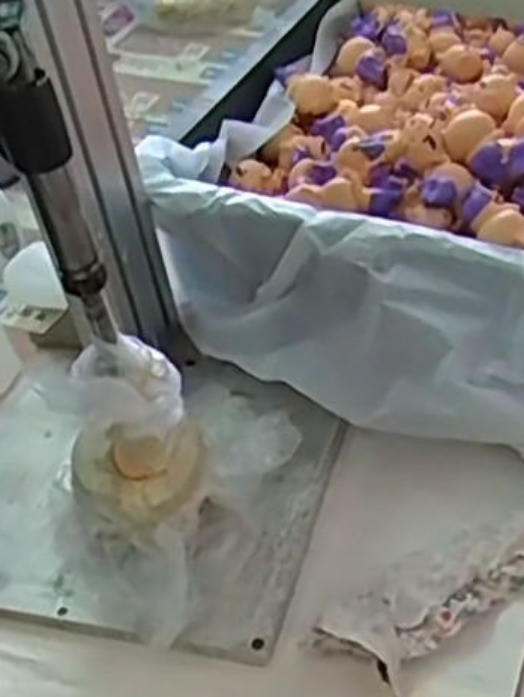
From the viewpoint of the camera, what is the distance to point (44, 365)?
59.2cm

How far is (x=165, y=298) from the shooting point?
57.0 centimetres

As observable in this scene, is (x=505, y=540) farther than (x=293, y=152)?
No

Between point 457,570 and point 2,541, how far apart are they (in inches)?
8.98

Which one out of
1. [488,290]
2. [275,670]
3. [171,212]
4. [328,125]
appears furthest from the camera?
[328,125]

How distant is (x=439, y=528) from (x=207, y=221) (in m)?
0.206

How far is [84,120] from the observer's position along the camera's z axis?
1.525 feet

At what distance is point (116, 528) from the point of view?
0.455m

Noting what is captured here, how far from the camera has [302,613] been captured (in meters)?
0.442

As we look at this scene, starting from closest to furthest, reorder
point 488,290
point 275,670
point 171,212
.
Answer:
point 275,670 < point 488,290 < point 171,212

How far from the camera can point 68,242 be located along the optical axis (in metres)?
0.366

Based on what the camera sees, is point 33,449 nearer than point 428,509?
No

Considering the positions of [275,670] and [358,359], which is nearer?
[275,670]

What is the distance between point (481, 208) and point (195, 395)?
0.637ft

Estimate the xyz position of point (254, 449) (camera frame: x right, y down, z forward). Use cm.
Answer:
(-0.4, 5.3, 49.5)

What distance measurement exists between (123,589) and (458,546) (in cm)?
16.0

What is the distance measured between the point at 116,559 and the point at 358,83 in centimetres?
38.2

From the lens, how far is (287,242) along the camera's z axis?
20.21 inches

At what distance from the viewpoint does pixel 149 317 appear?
0.549m

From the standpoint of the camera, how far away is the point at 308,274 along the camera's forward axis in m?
0.501

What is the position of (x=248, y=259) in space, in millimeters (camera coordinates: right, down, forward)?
(-7, -50, 529)

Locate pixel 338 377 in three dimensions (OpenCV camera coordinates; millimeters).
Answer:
(41, 16, 494)

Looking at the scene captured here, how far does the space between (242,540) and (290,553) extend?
0.96 inches
